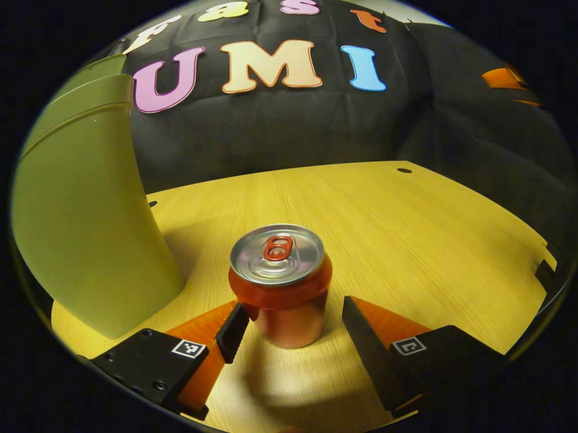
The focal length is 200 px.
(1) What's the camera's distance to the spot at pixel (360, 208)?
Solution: approximately 34.0 cm
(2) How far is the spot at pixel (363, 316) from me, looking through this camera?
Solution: approximately 10.3 cm
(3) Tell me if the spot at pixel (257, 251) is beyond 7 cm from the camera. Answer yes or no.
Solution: yes
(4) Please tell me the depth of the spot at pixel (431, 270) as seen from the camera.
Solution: approximately 18.5 cm
